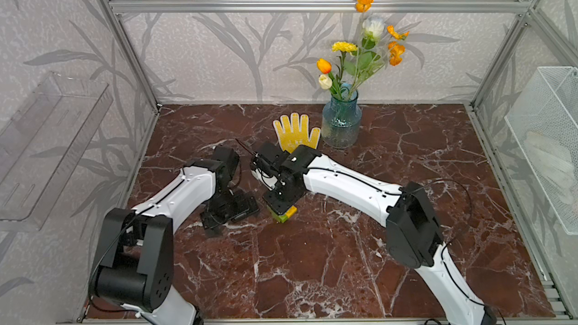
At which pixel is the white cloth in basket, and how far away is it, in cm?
(553, 161), 78.9 cm
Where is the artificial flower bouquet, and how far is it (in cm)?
(357, 65), 96.8 cm
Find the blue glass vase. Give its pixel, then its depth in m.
(342, 115), 1.056 m
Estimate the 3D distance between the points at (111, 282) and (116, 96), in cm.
73.3
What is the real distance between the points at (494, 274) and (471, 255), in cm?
6.4
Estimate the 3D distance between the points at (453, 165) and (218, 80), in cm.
83.9
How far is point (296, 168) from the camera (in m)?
0.651
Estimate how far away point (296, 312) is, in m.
0.800
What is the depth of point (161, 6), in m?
0.954
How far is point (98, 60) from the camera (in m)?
0.955
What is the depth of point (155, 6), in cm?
95.2
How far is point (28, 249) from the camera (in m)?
0.714
